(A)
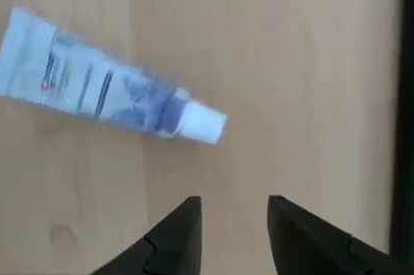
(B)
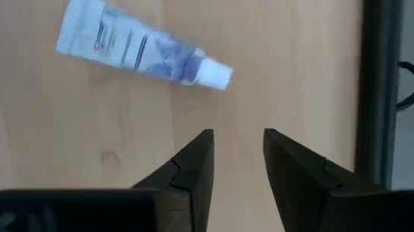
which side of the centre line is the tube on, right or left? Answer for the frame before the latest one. left
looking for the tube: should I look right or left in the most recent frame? left
